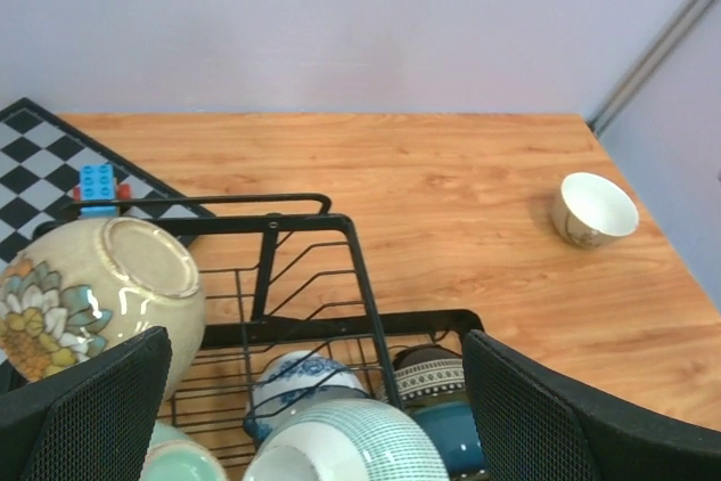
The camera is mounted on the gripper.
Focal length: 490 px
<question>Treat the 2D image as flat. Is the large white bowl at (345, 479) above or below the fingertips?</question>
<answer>below</answer>
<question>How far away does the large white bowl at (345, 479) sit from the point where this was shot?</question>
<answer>209mm</answer>
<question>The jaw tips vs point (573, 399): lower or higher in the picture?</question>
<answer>higher</answer>
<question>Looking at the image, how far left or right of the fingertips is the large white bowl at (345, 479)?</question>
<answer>right: 13mm</answer>
